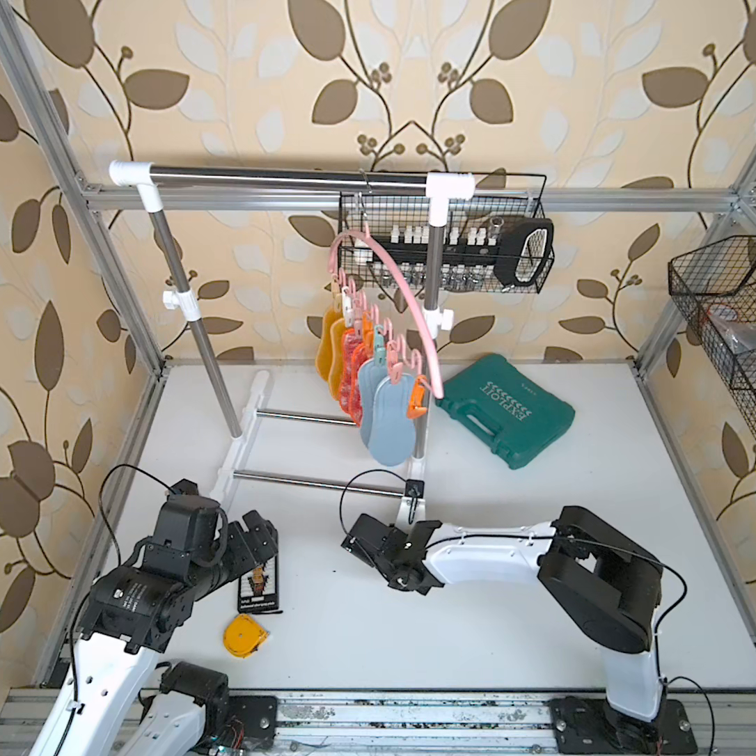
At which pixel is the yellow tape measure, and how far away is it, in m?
(242, 637), 0.824 m
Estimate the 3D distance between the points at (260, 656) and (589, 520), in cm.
57.6
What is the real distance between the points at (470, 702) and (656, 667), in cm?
30.8
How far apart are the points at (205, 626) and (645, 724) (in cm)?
64.4
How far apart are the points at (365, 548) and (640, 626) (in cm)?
36.0
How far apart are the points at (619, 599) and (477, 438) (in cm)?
59.1
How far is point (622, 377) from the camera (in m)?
1.213
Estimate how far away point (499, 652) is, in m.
0.818
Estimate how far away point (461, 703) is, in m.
0.784
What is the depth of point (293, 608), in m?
0.869
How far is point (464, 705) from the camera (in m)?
0.781
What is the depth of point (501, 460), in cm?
104.4
